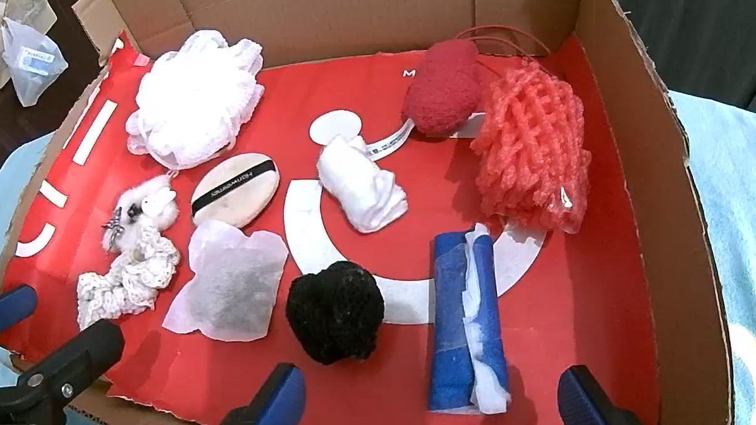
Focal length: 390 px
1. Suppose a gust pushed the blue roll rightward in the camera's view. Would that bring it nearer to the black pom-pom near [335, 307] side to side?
no
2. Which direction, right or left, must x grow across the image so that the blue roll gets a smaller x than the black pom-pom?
left
